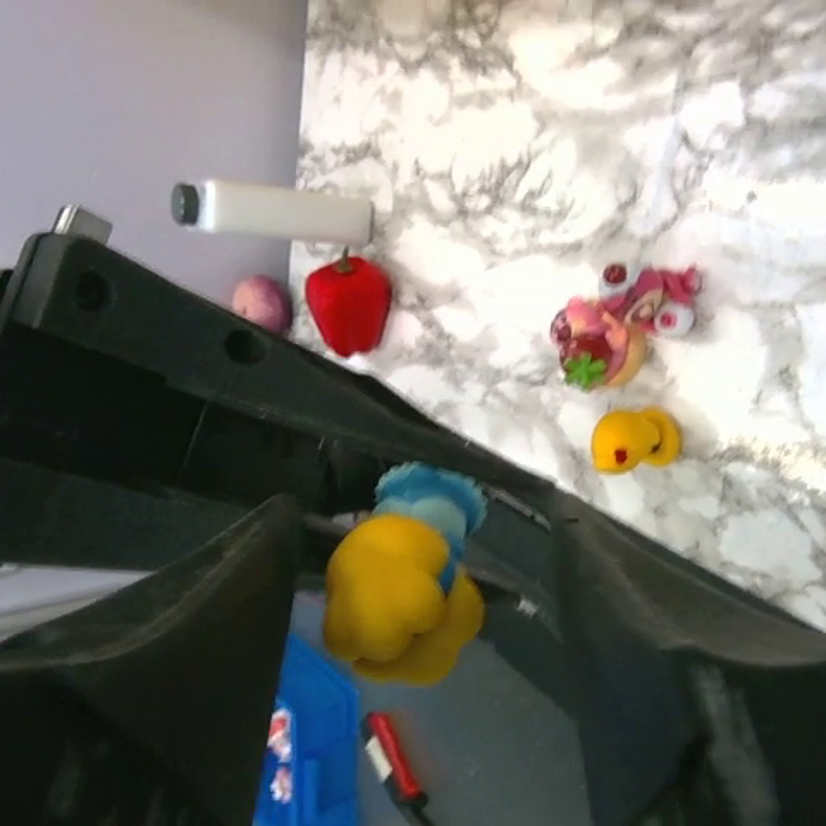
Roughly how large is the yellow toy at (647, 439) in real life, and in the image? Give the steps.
Real size ≈ 5.5 cm
Edges: (592, 443), (680, 437)
Size in pixels = sqrt((680 - 592)^2 + (443 - 437)^2) = 88 px
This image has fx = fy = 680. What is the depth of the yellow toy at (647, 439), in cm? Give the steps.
Depth = focal length * real size / size in pixels = 680 * 5.5 / 88 = 42.5 cm
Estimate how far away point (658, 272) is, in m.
0.382
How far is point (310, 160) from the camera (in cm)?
76.5
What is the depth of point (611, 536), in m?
0.112
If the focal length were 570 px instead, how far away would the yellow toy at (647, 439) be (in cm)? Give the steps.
Depth = focal length * real size / size in pixels = 570 * 5.5 / 88 = 35.6 cm
